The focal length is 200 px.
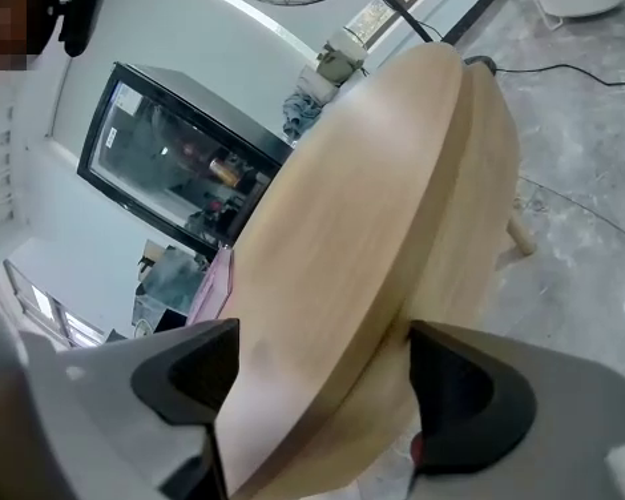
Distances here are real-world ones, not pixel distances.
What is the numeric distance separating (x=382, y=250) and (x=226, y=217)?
632 mm

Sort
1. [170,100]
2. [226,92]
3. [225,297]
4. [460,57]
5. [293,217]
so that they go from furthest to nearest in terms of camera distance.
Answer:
[226,92] > [170,100] > [225,297] > [293,217] > [460,57]

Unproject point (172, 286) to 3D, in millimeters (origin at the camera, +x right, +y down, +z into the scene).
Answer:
(-941, 267, 1215)

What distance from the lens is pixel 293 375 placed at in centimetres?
8.3

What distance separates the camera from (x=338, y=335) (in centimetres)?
7.4

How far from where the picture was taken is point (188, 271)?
4.517 ft

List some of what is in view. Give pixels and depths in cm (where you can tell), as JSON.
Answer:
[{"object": "tabletop", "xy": [362, 229], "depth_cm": 9.2}, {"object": "wooden band", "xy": [460, 216]}]

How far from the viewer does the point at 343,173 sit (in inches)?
5.58

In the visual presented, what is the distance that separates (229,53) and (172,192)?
1175 mm

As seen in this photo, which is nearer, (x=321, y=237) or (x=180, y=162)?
(x=321, y=237)

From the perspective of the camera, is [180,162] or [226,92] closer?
[180,162]

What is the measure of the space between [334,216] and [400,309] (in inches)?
2.66

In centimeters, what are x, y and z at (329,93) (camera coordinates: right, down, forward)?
(9.1, -90.5, 95.7)

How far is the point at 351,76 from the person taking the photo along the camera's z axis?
90.4cm

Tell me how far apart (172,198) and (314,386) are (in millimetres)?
667

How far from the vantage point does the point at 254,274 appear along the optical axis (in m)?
0.214

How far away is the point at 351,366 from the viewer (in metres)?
0.071

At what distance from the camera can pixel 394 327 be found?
81mm
